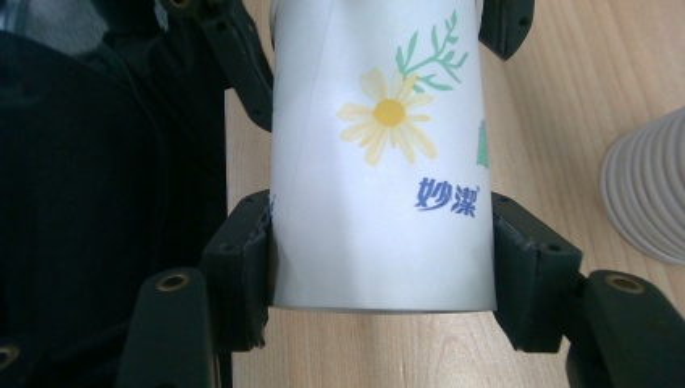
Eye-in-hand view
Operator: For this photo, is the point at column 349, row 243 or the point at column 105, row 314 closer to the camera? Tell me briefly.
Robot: The point at column 349, row 243 sits closer.
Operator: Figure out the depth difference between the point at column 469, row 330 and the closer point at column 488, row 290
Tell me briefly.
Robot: Approximately 8.6 centimetres.
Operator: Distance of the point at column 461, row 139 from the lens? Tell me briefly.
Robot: Estimated at 7.8 centimetres.
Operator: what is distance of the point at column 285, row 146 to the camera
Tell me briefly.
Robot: It's roughly 8.2 centimetres from the lens.
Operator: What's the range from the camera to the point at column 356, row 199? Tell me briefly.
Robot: It's about 7.2 centimetres away.
